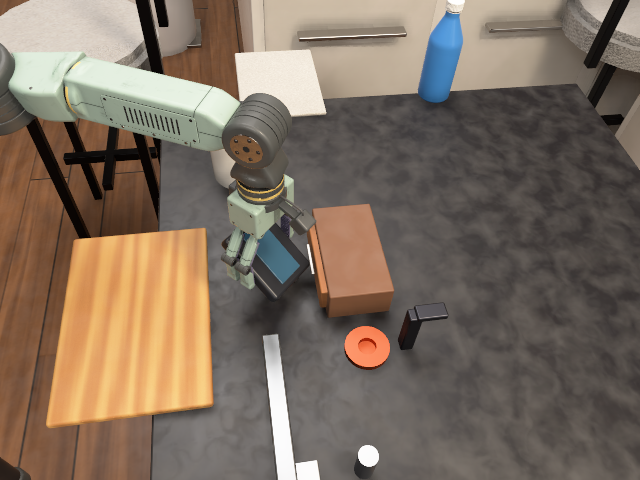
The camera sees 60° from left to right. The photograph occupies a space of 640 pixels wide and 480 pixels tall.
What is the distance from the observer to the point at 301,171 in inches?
41.83

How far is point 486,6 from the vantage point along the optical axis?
5.375 ft

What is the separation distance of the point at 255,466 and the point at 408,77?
140.8 centimetres

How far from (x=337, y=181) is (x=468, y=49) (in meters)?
0.960

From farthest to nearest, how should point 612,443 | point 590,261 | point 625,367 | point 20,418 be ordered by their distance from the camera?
point 20,418
point 590,261
point 625,367
point 612,443

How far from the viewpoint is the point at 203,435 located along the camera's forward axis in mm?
740

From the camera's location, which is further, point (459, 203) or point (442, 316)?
point (459, 203)

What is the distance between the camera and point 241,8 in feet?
7.846

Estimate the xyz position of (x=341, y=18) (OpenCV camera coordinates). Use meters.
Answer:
(0.062, -0.643, 1.595)

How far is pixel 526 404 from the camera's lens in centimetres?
78.8

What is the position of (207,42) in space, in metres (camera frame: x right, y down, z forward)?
(-0.554, -0.973, 2.708)

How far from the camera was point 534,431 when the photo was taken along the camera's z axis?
76.4 cm

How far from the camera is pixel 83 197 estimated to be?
2.040 m

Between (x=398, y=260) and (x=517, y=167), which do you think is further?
(x=517, y=167)

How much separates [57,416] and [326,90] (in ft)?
4.357

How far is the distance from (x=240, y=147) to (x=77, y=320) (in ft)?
1.304

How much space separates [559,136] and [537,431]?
0.660m

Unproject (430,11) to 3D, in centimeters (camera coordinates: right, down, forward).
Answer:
(32.6, -67.4, 162.2)

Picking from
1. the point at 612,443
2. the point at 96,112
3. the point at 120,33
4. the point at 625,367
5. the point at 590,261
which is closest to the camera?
the point at 96,112

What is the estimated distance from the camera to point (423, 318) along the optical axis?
760 millimetres

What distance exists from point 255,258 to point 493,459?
1.420 feet

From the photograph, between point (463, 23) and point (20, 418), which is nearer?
point (20, 418)

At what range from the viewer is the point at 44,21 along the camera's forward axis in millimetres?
1419
